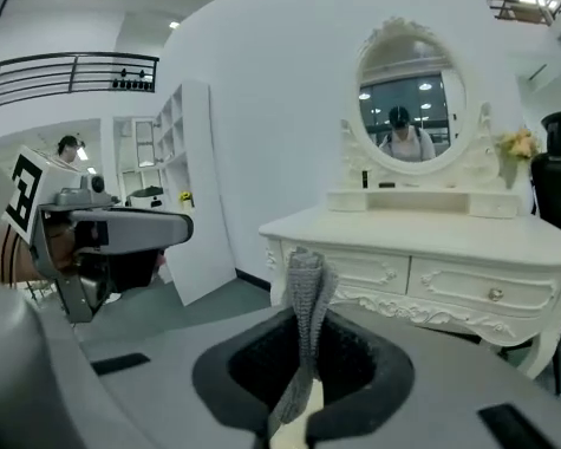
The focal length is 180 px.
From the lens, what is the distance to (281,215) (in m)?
1.153

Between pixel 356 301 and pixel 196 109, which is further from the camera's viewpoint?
pixel 196 109

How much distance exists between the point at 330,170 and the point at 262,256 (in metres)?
0.876

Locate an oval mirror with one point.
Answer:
(411,106)

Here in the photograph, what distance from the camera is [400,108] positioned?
555mm

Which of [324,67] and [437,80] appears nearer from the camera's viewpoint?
[437,80]

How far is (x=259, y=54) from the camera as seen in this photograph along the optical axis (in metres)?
0.921

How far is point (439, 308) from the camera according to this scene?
0.991ft

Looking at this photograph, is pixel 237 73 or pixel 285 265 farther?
pixel 237 73

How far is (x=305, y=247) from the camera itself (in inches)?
20.04

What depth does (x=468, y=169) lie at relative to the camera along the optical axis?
41.6cm

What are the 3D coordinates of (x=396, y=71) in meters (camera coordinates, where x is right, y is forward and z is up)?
(0.467, 0.507, 0.660)

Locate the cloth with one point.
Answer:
[306,288]

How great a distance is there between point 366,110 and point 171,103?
1.721 meters

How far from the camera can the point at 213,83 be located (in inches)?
51.49

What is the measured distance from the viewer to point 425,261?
0.311m

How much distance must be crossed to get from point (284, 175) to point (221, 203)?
31.98 inches

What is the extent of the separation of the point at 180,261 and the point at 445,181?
5.835ft

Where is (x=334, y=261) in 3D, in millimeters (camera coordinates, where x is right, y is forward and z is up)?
(145, 462, -103)
